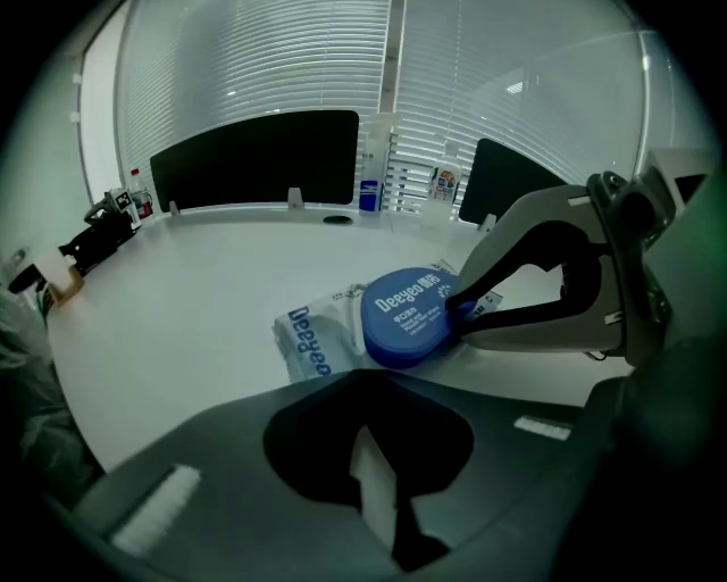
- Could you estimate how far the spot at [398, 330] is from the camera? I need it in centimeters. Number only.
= 11.4
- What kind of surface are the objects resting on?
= A smooth white tabletop
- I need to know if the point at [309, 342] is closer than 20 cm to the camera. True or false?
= true
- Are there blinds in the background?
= Yes, there are blinds
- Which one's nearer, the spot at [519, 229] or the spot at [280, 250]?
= spot at [519, 229]
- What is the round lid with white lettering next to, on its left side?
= A crinkled plastic package with lettering
